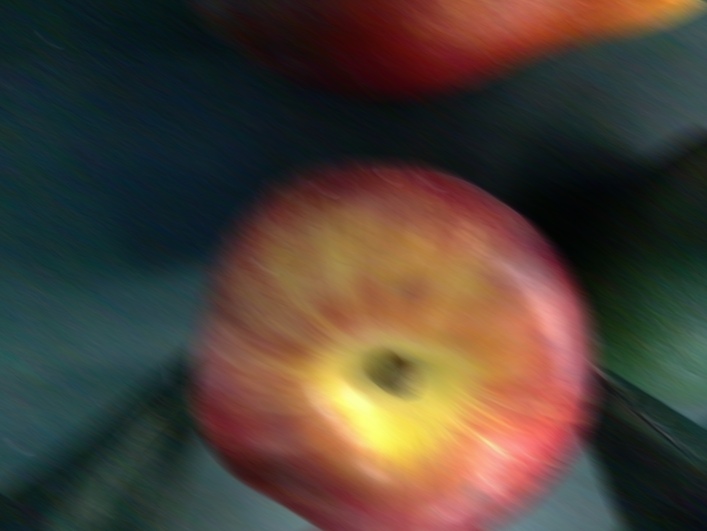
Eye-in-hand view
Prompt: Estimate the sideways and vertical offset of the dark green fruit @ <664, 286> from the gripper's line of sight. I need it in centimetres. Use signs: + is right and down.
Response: (+5.0, -2.7)

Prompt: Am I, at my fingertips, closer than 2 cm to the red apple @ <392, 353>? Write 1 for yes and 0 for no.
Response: 0

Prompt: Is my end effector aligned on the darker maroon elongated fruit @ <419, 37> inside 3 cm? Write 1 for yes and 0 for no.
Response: 0

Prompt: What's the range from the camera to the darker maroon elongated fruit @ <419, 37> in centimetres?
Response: 6.9

